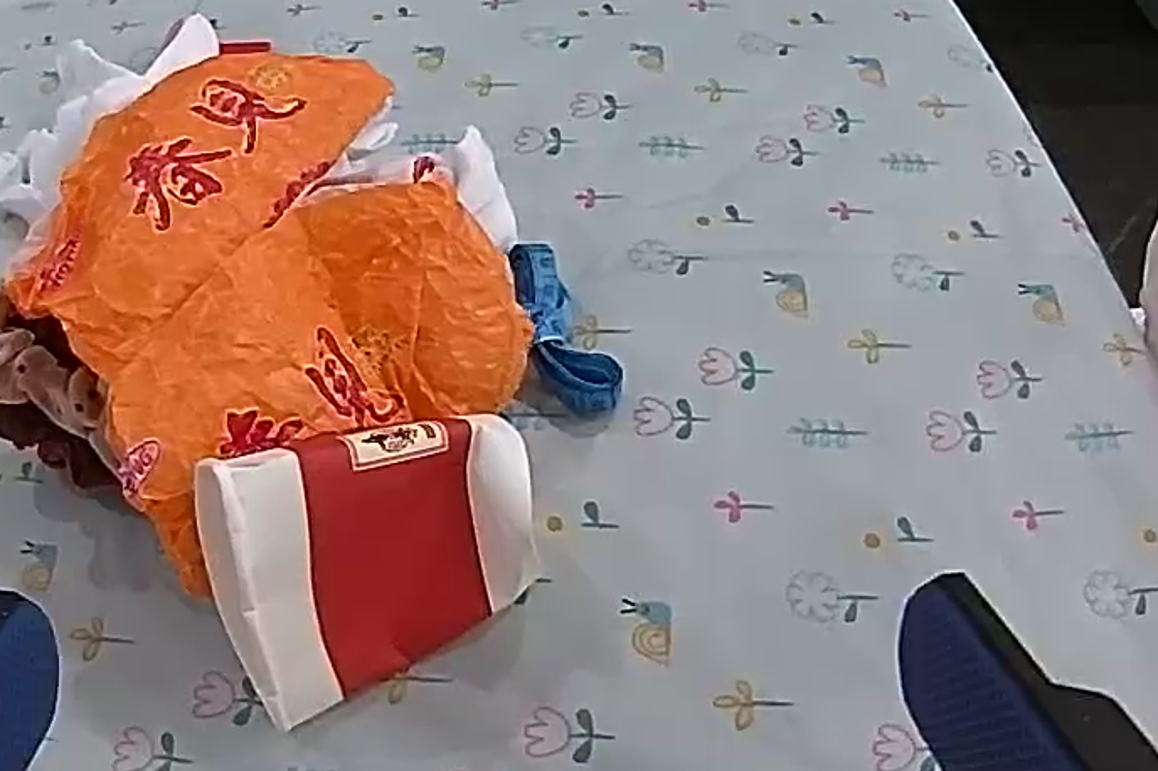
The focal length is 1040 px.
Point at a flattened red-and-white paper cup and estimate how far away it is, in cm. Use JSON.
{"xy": [369, 563], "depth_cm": 26.0}
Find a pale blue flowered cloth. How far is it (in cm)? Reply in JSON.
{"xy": [803, 201], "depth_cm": 38.0}
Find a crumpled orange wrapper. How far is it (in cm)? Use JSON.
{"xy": [241, 273], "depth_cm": 27.9}
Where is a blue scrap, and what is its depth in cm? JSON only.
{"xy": [579, 377], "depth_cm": 33.4}
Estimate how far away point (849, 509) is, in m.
0.299
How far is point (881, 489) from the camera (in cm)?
30.2
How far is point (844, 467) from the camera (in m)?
0.308
